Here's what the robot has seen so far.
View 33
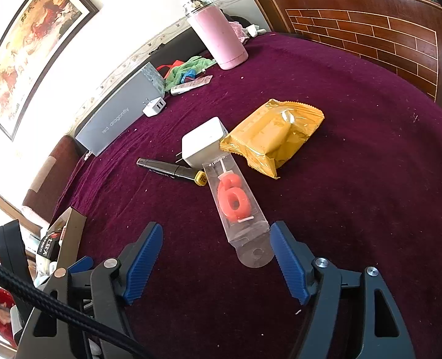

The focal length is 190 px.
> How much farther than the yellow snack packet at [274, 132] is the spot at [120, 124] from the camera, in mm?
Approx. 304mm.
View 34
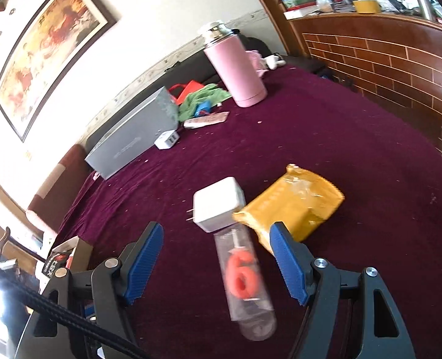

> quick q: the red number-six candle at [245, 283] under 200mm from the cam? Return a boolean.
True
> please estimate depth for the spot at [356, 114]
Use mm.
Approx. 184mm.
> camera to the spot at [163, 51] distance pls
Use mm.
Approx. 1269mm.
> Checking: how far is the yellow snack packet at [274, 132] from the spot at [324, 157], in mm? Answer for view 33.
Approx. 44mm.
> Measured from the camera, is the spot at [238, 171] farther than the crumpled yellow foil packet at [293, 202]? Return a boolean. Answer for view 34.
True
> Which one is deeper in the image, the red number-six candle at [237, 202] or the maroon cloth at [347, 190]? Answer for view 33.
The red number-six candle.
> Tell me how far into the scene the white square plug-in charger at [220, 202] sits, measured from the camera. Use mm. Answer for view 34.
Approx. 185mm.
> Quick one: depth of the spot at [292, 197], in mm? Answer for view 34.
Approx. 142mm.
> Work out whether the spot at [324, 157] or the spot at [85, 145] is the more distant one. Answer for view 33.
The spot at [85, 145].
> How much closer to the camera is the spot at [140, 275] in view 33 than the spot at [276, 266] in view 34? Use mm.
60mm.
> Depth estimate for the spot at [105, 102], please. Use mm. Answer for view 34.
Approx. 1424mm.
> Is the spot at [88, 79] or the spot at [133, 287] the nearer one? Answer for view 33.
The spot at [133, 287].
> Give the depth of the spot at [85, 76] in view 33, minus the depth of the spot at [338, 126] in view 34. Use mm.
1007mm.
